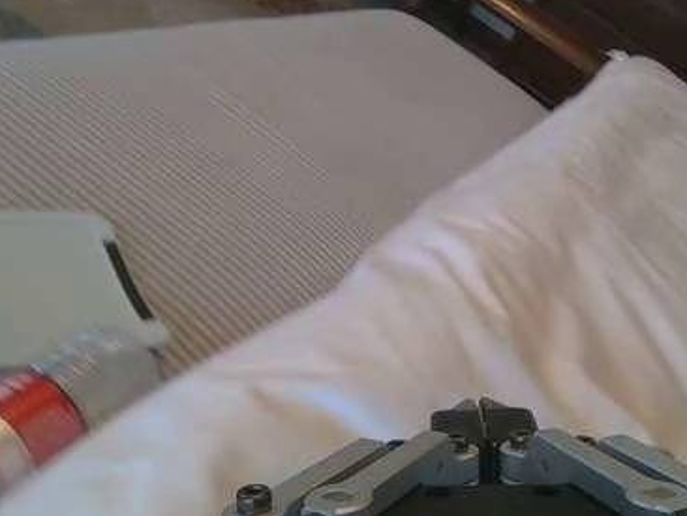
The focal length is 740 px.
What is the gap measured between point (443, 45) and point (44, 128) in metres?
0.98

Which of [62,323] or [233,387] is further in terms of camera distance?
[62,323]

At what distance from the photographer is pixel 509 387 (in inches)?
14.77

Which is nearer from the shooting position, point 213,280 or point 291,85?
point 213,280

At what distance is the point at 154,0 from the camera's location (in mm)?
2113

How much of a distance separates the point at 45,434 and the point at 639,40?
111.73 inches

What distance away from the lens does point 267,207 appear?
73.9cm

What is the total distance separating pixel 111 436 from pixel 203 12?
6.843ft

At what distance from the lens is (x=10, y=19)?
67.05 inches

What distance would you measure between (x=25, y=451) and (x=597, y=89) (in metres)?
1.09

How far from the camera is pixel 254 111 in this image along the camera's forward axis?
2.888 feet

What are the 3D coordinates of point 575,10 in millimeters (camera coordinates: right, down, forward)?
(914, -982, 2824)

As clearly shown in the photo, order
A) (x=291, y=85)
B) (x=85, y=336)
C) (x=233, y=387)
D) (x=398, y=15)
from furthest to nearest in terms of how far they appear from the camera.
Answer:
(x=398, y=15) > (x=291, y=85) > (x=85, y=336) > (x=233, y=387)

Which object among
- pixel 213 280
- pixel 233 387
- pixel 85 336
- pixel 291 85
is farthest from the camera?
pixel 291 85

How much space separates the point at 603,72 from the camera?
1.45m

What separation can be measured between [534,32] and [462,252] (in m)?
1.20

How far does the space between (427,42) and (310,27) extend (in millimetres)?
326

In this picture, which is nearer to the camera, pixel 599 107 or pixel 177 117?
pixel 177 117

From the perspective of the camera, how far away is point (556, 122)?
981mm

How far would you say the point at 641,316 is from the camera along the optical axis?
51.9cm

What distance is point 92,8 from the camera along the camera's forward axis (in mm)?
1919

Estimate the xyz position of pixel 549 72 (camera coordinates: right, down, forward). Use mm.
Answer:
(826, -750, 2897)

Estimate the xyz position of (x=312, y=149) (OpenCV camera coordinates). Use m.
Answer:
(-0.034, -0.127, 0.872)
